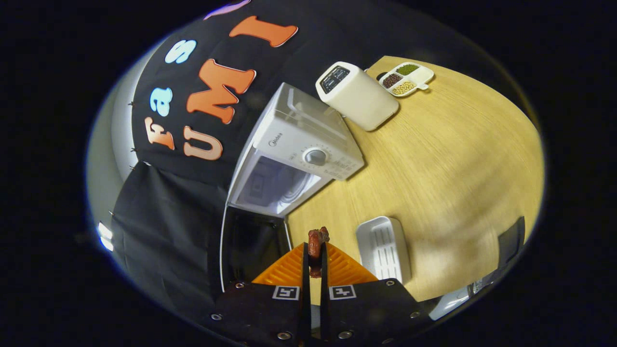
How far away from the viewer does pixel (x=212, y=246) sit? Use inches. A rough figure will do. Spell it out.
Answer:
thirty-three inches
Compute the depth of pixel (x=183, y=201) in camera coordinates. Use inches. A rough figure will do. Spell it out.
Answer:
thirty-four inches
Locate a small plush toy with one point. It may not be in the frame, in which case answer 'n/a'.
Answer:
n/a
